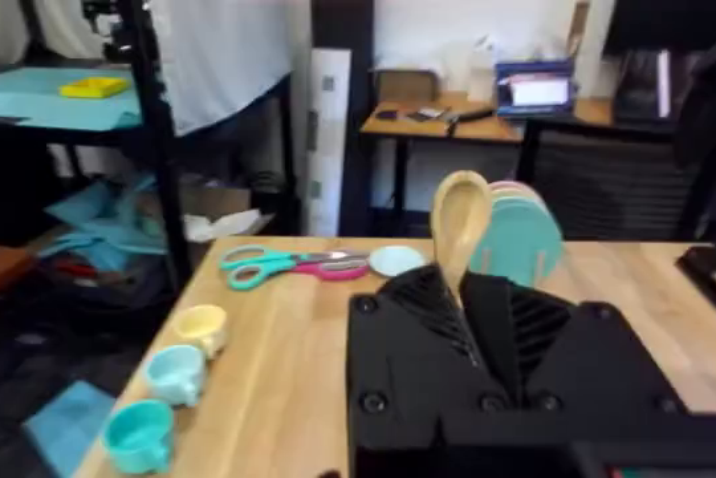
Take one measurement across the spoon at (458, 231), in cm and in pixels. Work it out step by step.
Real size: about 2.2 cm
Endpoints: (429, 219), (479, 240)
Size in the image = sqrt((479 - 429)^2 + (240 - 219)^2) = 54 px
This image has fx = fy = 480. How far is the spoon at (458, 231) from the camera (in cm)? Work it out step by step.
Depth = focal length * real size / size in the image = 480 * 2.2 / 54 = 19.6 cm
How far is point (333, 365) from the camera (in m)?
0.527
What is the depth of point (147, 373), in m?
0.467
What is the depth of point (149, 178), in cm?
207.6
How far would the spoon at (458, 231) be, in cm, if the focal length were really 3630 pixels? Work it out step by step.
Depth = focal length * real size / size in the image = 3630 * 2.2 / 54 = 147.9 cm
